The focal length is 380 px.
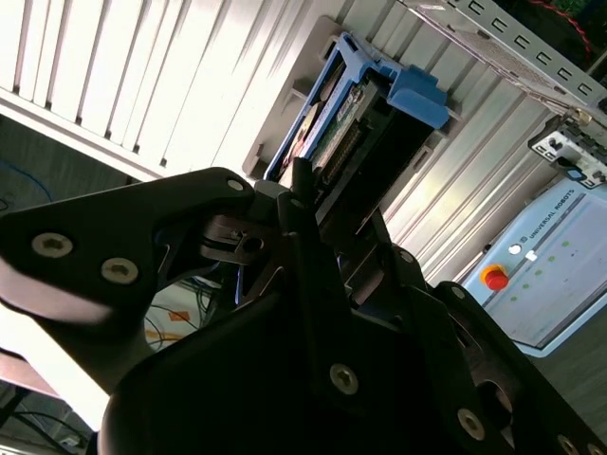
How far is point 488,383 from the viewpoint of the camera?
0.104 meters

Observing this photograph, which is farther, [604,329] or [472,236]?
[604,329]

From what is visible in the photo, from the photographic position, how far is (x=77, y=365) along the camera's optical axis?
64 millimetres

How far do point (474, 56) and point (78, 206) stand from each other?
457 millimetres

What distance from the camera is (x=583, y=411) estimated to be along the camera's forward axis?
213.7 centimetres

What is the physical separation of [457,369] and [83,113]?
0.548 m

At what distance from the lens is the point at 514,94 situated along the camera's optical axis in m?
0.452

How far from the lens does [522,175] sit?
506 millimetres

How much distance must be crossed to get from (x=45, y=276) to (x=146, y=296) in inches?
0.65

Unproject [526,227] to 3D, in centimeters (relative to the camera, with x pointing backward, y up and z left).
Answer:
(-49.9, -0.2, -30.1)

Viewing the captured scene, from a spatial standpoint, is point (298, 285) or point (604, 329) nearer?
point (298, 285)

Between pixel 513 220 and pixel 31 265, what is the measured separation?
1.812ft

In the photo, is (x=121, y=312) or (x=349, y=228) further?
(x=349, y=228)

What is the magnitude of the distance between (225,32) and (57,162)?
130.2 cm

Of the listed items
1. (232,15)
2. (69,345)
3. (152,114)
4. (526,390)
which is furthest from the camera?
(152,114)

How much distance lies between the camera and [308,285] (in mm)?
85

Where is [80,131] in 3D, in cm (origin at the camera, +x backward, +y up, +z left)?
(-49.9, 12.6, 29.8)

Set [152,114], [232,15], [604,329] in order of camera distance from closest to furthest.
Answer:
[232,15], [152,114], [604,329]

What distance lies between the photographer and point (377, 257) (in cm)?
12.9

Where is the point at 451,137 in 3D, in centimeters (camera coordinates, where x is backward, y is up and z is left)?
(-48.2, 11.3, -19.2)

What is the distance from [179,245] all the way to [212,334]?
37 millimetres

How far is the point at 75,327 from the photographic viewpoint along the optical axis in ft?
0.221

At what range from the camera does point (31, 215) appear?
0.072 m
